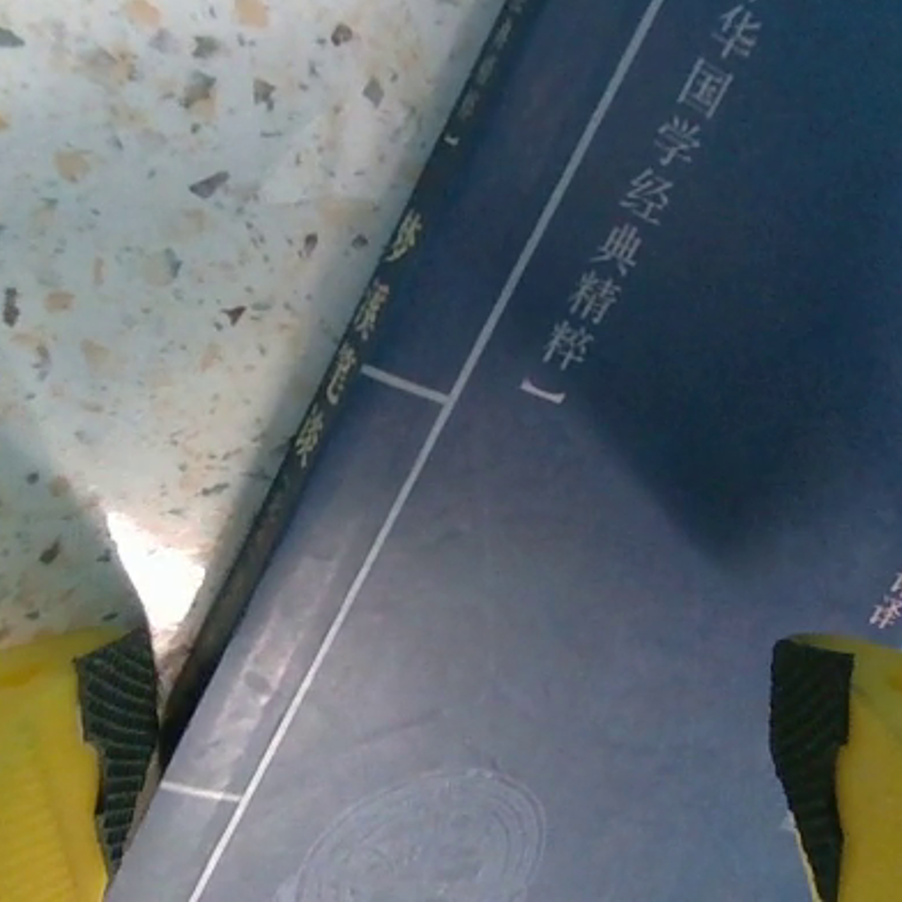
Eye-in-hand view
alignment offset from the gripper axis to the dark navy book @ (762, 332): right by 1.2 inches, up by 1.3 inches
